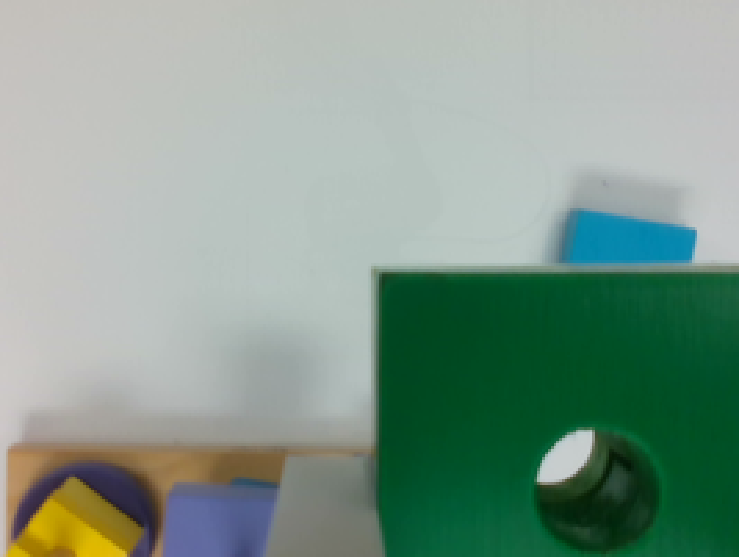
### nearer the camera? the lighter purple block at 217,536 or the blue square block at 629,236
the lighter purple block

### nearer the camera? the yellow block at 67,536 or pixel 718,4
the yellow block at 67,536

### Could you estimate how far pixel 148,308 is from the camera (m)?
0.505 m

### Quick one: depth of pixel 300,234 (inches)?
20.0 in

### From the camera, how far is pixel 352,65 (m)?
0.502 m

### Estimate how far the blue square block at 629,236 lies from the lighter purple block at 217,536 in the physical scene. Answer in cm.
28.0 cm

